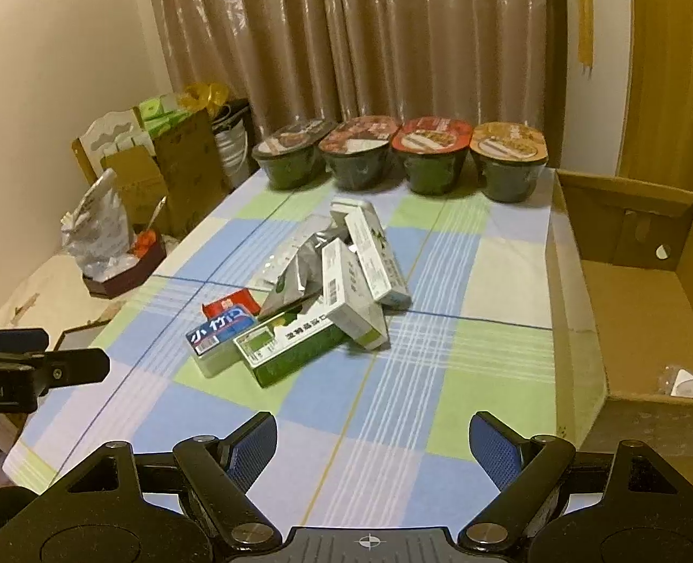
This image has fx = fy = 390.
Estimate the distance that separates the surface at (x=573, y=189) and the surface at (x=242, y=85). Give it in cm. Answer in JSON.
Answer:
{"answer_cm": 167.8}
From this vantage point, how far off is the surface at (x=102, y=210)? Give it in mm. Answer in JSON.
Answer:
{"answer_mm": 1126}
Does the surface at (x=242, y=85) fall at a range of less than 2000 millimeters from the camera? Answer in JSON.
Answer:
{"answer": true}
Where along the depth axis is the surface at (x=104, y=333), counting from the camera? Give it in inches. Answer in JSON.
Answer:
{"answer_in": 20.2}
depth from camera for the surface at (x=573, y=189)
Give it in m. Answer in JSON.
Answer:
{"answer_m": 0.424}
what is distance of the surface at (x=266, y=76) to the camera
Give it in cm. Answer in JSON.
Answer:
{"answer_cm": 163.4}
